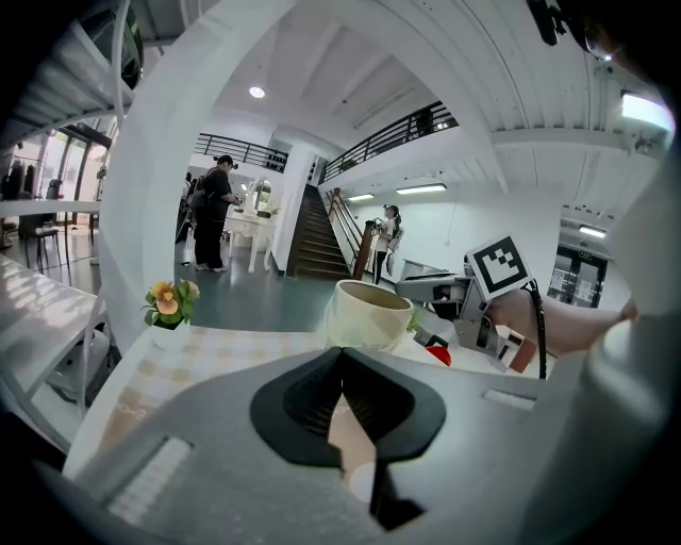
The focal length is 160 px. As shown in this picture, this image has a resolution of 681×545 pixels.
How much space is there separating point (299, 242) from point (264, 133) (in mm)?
4347

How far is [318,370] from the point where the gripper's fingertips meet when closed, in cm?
3.7

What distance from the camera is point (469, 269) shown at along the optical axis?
18.0 cm

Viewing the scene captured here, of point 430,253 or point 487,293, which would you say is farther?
point 430,253

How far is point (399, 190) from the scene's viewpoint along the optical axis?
3141 mm

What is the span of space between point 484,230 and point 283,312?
3304 mm

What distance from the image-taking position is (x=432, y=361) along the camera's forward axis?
420mm

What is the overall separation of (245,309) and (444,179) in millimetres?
3846

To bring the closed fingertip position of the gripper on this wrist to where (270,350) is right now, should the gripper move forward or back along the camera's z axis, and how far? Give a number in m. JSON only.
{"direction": "forward", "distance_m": 0.222}

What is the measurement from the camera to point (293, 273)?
8.433ft

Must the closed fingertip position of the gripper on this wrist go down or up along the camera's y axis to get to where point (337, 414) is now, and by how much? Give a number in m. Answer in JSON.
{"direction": "down", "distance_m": 0.193}

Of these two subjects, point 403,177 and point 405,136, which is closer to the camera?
point 405,136

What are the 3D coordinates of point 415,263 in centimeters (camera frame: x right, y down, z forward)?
(149.0, -14.0, 292.2)

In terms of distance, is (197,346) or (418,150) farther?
(418,150)

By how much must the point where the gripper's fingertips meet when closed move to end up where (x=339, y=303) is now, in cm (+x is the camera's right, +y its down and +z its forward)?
(-0.5, 1.0, 19.3)

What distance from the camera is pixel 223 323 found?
111.0cm

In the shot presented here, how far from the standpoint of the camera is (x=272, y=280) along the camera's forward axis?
2.243m

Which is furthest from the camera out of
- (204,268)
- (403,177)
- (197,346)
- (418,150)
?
(403,177)

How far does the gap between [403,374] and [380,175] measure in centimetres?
380.4

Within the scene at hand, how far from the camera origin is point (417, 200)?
3267mm

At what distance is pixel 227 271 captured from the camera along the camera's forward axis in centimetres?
205.2

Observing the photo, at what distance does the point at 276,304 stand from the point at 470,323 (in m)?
1.728

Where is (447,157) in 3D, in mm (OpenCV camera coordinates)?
(1585, -1656, 1775)

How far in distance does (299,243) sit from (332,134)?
4283 millimetres

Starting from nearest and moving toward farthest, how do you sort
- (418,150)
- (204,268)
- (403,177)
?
1. (204,268)
2. (418,150)
3. (403,177)

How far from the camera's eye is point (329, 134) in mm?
4165

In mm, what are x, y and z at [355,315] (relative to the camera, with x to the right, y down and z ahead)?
(31, 80, 278)
